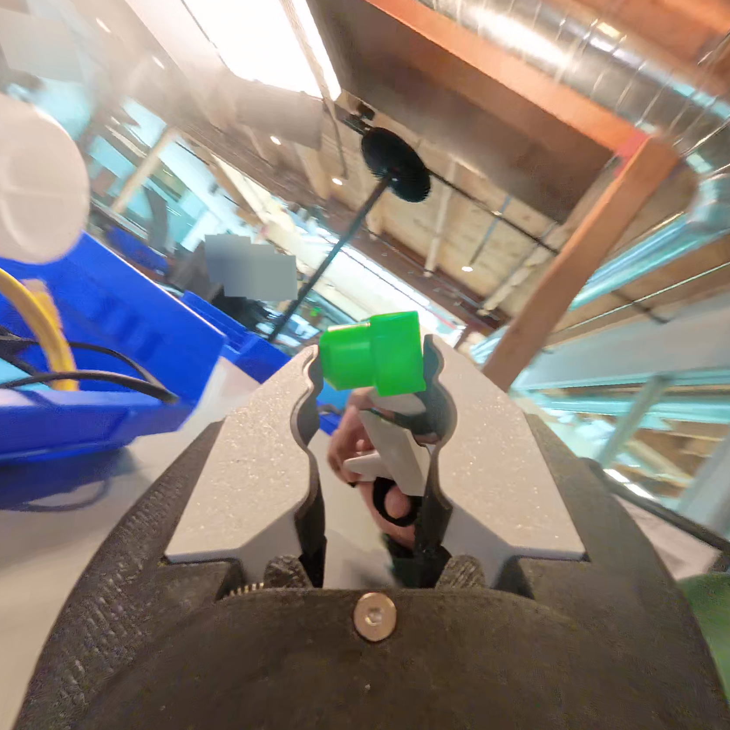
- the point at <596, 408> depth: 4.26 meters.
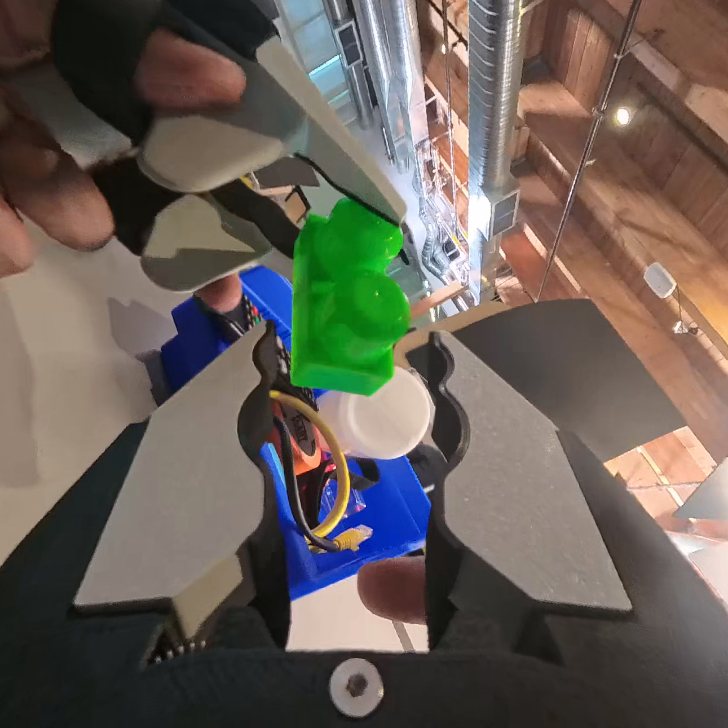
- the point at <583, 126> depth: 3.88 meters.
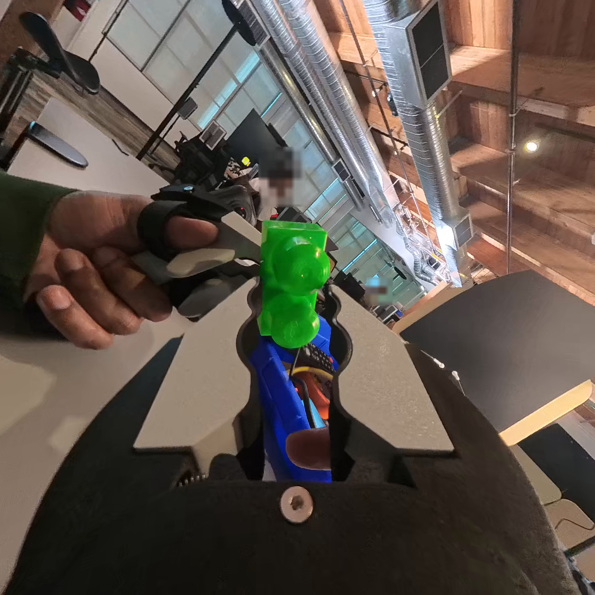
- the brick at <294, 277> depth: 0.13 meters.
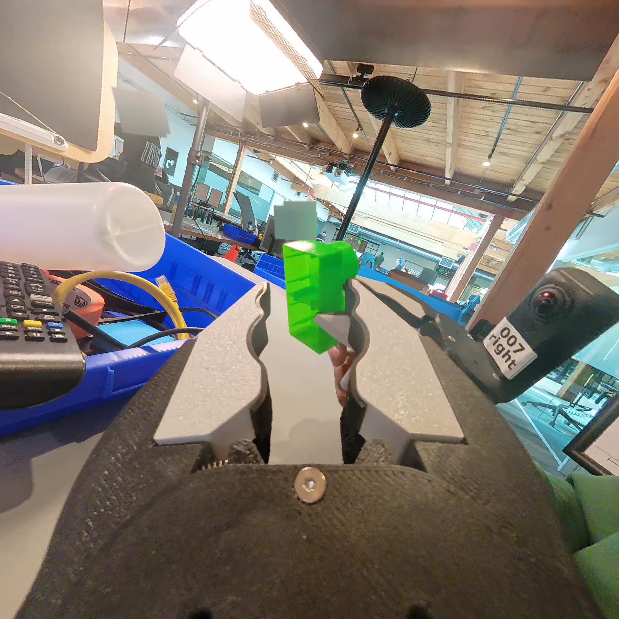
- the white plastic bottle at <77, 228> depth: 0.19 meters.
